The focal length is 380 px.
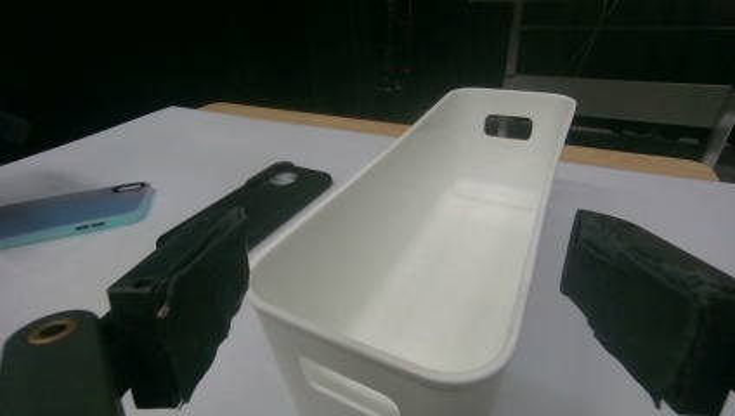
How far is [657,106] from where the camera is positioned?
56.18 inches

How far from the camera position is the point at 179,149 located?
1.661ft

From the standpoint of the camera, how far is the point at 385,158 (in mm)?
226

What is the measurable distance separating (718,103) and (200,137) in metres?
1.707

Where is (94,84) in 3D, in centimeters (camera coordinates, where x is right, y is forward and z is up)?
(-80.2, 110.1, 36.2)

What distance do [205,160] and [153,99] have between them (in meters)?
1.028

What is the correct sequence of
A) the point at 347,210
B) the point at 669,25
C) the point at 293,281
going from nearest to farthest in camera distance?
the point at 293,281 < the point at 347,210 < the point at 669,25

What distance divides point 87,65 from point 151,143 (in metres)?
0.800

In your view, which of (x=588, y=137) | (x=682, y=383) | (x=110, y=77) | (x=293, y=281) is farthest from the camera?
(x=588, y=137)

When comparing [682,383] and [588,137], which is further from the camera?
[588,137]

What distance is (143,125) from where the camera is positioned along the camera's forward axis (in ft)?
1.989

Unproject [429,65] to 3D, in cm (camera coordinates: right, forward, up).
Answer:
(32.8, 197.8, 74.7)

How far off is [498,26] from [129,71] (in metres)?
1.389

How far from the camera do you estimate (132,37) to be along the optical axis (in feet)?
3.893

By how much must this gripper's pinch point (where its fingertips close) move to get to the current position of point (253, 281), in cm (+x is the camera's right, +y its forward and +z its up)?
(-5.3, 3.5, -2.3)

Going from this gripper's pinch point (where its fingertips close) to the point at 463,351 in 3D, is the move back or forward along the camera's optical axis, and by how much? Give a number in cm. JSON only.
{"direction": "forward", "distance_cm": 10.4}

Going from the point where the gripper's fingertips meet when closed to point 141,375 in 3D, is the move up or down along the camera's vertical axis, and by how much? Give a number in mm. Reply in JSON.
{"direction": "down", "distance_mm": 22}

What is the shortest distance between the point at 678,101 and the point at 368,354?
177.3cm

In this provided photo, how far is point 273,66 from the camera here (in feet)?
5.214

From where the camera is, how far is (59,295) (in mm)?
279

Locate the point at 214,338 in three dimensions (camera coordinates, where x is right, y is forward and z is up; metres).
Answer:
(-0.031, 0.076, -0.027)

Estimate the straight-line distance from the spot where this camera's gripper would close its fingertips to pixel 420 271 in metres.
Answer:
0.168

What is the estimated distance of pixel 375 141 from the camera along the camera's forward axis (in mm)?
486

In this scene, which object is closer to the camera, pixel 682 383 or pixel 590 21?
pixel 682 383

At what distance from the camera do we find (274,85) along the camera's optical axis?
162.9 centimetres

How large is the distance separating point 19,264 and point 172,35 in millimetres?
1252

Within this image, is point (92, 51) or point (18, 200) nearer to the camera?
point (18, 200)
